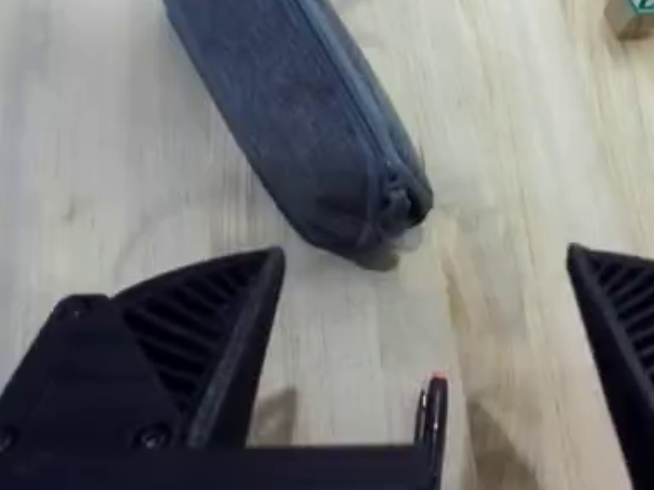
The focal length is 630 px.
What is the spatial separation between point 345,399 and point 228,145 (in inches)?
6.77

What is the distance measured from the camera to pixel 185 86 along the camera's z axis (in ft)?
1.36

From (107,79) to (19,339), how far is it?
0.538 ft

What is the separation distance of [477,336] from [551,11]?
0.27m

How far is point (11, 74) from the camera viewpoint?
40.8 cm

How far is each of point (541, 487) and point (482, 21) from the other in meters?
0.33

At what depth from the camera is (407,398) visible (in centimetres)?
36.1

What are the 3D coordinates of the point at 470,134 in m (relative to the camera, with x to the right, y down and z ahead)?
(0.099, -0.076, 0.423)

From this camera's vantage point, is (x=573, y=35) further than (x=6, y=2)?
Yes

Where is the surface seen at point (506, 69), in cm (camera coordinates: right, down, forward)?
(13.2, -13.0, 44.5)

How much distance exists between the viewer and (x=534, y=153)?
42.2 cm

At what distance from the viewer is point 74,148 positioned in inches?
15.57

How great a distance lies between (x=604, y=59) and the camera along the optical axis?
0.46 meters

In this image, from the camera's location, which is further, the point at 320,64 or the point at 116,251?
the point at 116,251

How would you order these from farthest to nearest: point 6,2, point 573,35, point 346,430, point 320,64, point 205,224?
point 573,35, point 6,2, point 205,224, point 346,430, point 320,64

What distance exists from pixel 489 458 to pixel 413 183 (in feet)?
0.53

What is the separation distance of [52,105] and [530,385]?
0.33 m

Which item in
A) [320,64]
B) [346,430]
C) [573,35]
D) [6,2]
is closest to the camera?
[320,64]

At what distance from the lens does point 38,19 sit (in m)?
0.42

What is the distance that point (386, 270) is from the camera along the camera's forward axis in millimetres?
385

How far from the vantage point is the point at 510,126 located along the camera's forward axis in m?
0.43

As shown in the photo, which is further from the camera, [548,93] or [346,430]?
[548,93]

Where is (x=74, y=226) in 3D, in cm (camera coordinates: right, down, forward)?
(-14.0, -1.1, 38.0)
